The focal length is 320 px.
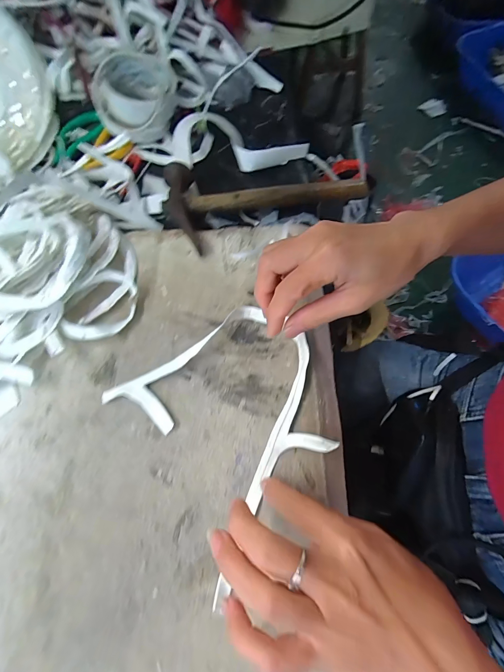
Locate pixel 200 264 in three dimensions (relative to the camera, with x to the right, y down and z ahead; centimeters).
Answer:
(-5.3, -7.2, 32.2)

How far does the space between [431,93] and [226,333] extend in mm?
1851

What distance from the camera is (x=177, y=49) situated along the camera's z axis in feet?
1.485

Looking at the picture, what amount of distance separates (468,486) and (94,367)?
352 millimetres

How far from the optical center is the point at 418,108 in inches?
58.31

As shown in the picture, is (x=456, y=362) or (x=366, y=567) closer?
(x=366, y=567)

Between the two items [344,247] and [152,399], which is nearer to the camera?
[344,247]

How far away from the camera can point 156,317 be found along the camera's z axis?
0.300 meters

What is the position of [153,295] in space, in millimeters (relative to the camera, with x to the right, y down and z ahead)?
(-96, -40, 309)

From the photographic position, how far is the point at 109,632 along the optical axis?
0.674 ft

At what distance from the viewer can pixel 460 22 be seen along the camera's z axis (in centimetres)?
143.2

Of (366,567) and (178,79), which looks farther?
(178,79)

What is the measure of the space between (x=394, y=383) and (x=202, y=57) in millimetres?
531

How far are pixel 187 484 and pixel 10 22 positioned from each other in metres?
0.548

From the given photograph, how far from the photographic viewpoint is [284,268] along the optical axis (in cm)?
22.6

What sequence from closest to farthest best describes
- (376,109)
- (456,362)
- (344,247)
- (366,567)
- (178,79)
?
(366,567)
(344,247)
(456,362)
(178,79)
(376,109)

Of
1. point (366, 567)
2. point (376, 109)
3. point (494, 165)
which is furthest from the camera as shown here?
point (376, 109)

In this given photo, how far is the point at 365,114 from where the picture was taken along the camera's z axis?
1426 millimetres

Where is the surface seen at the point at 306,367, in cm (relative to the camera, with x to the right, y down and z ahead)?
(4.5, 2.7, 26.6)

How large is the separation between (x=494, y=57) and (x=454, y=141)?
1.527 ft

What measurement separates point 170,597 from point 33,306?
0.234 m

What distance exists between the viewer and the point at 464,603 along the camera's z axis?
10.68 inches

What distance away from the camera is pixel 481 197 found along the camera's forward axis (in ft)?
0.843
